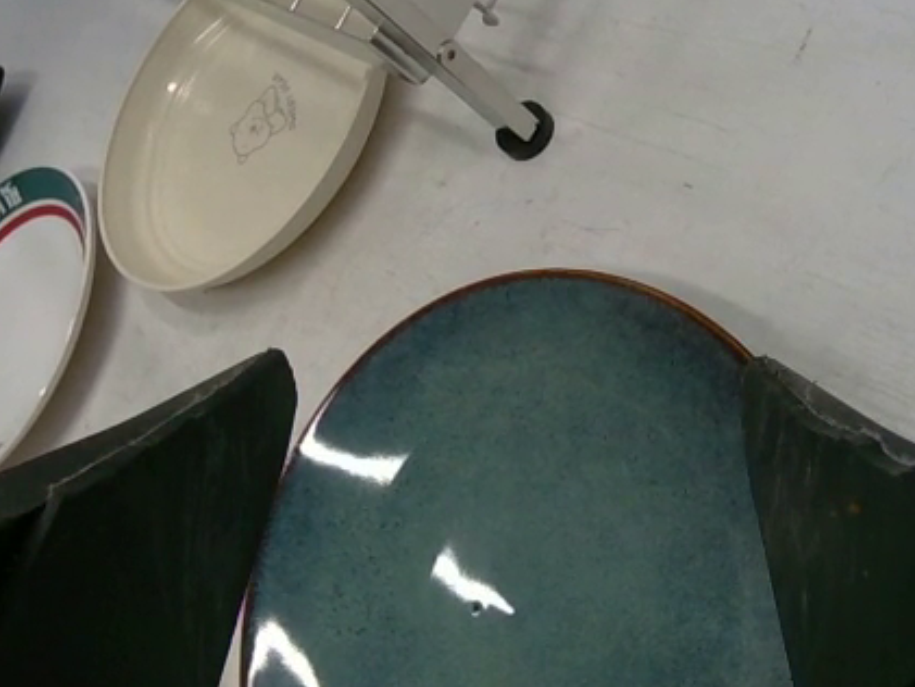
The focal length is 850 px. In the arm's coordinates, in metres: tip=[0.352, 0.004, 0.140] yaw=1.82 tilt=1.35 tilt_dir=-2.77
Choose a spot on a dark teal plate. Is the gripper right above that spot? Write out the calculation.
Dark teal plate: at (514, 585)
Going straight down, the gripper lands at: (728, 487)
Offset right in the image ≈ -0.076 m
Offset up in the image ≈ -0.022 m
Image right, in the arm's axes = (cos(yaw), sin(yaw)) = (cos(1.82), sin(1.82)) = (-0.247, 0.969)
Image up, in the arm's axes = (-sin(yaw), cos(yaw)) = (-0.969, -0.247)
Move = offset right × image right + offset up × image up = -0.076 × (-0.247, 0.969) + (-0.022) × (-0.969, -0.247) = (0.040, -0.068) m
New position = tip + move = (0.352, 0.004) + (0.040, -0.068) = (0.392, -0.064) m
Distance to move = √(0.040² + (-0.068)²) = 0.079 m
Lined up (within 0.02 m)? 0.079 ≥ 0.02, so no
